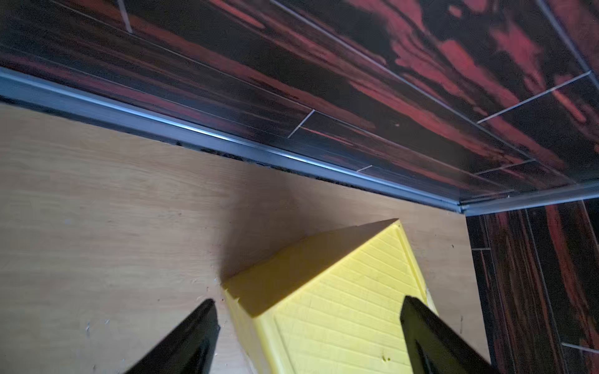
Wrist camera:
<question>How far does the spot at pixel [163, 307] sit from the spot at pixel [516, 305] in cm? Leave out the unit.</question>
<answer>90.4</answer>
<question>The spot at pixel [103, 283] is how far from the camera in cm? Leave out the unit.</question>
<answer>28.1</answer>
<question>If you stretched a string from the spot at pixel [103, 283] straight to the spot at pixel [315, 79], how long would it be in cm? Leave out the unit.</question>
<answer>37.8</answer>
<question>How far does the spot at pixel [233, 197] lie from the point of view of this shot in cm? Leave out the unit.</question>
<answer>39.1</answer>
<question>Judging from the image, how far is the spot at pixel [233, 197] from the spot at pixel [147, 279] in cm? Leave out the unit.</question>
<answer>16.8</answer>
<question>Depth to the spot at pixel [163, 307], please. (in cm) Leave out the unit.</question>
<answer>30.4</answer>
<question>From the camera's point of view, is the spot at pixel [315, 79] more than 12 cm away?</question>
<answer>yes</answer>
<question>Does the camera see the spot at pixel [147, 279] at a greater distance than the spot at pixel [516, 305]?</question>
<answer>no</answer>
